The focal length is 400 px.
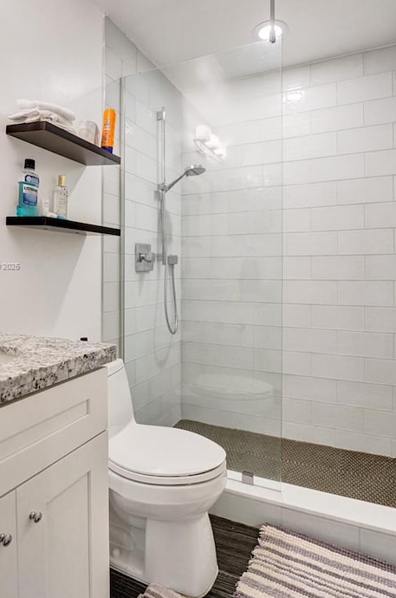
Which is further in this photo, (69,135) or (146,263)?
(146,263)

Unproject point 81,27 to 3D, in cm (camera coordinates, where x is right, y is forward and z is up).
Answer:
(-56, 180, 131)

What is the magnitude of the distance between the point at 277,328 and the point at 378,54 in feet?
6.01

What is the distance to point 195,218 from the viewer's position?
6.82ft

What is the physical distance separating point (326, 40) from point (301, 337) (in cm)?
181

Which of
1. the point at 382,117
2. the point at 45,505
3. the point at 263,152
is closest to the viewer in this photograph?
the point at 45,505

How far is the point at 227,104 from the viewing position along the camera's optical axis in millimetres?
1936

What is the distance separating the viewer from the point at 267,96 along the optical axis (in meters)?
1.88

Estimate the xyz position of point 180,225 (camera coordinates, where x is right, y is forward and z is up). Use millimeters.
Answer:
(-95, 2122, 401)

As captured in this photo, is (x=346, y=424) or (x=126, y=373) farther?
(x=346, y=424)

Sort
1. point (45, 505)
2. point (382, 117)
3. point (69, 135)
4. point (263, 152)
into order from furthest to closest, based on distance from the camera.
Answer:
point (382, 117)
point (263, 152)
point (69, 135)
point (45, 505)

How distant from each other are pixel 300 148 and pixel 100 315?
1682 mm

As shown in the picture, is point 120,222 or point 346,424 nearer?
point 120,222

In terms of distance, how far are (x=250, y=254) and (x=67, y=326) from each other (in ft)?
3.08

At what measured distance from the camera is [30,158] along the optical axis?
1.52 metres

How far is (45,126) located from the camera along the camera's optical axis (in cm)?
135

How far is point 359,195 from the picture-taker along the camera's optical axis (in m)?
2.47

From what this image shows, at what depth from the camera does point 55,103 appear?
166 centimetres

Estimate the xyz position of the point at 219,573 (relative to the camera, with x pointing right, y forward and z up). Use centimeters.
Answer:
(8, 162, -104)

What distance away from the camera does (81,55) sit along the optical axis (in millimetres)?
1801

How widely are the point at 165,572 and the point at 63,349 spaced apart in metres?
0.98

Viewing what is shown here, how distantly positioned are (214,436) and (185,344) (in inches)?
19.3

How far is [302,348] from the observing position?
266 centimetres
